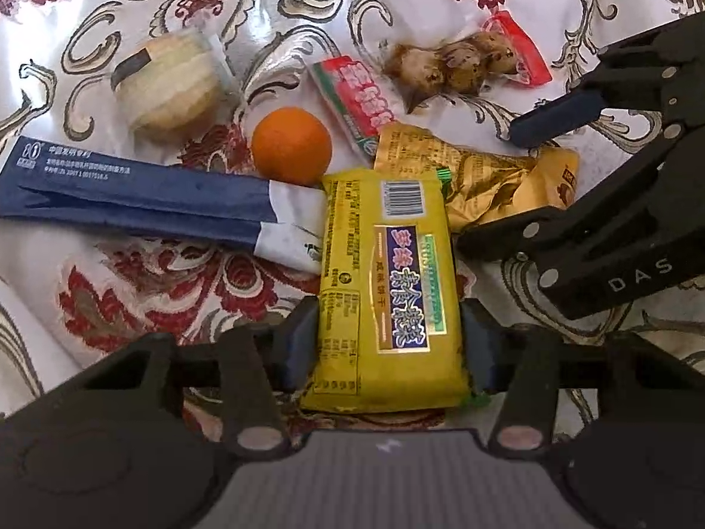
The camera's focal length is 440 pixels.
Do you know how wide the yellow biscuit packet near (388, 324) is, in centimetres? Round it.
5 centimetres.
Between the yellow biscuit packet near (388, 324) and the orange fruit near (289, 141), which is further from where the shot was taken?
The orange fruit.
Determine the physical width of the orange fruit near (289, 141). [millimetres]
35 millimetres.
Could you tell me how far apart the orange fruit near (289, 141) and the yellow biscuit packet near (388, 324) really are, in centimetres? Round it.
8 centimetres.
